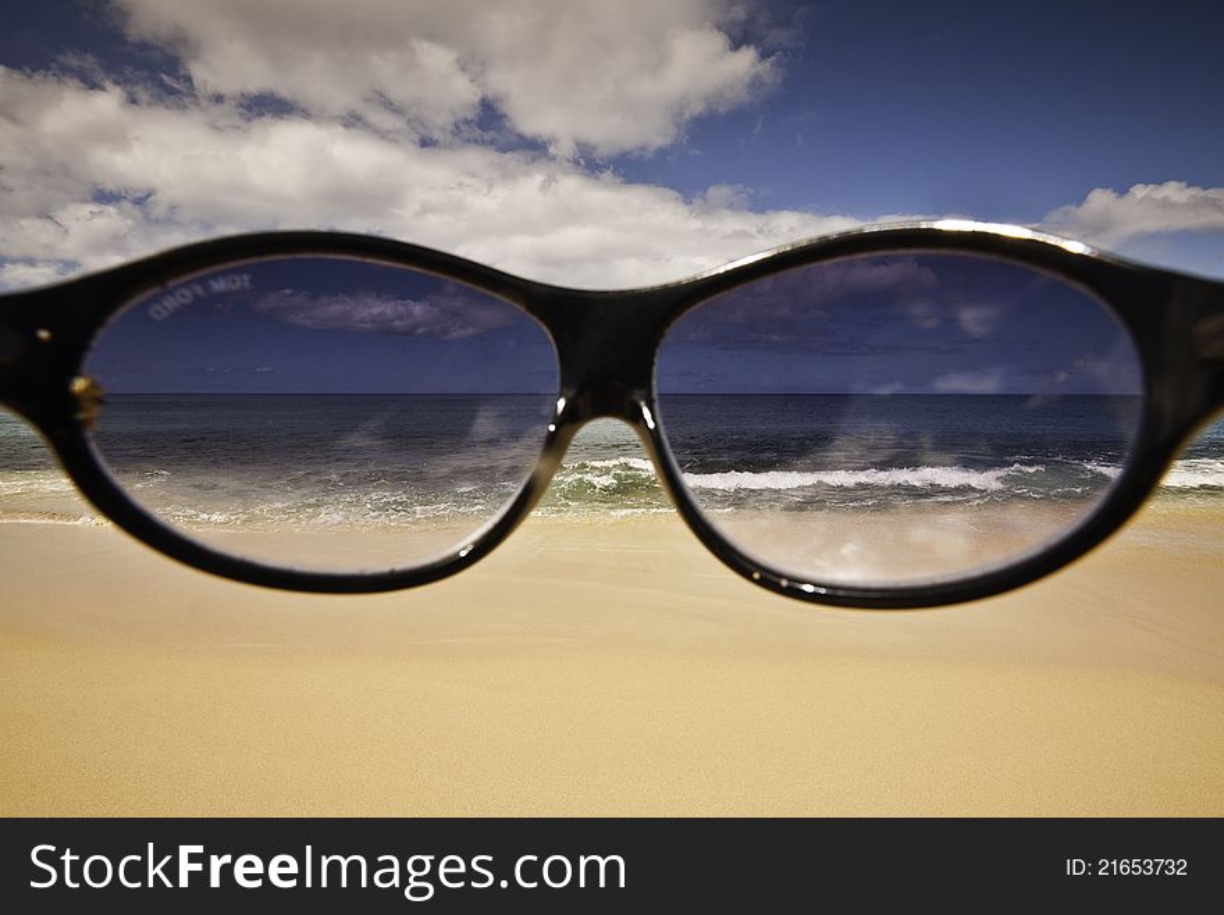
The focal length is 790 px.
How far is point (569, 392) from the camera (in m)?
0.094
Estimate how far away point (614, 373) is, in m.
0.094
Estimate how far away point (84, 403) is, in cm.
8.4
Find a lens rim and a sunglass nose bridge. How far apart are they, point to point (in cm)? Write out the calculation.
Lens rim: pixel (933, 577), depth ≈ 9.5 cm
Sunglass nose bridge: pixel (607, 356), depth ≈ 9.3 cm
Gap in the image plane ≈ 4.7 cm
Depth gap = 9.5 − 9.3 = 0.2 cm
Straight-line distance = √(gap in the image plane² + depth gap²) = √(4.7² + 0.2²) = 4.7 cm
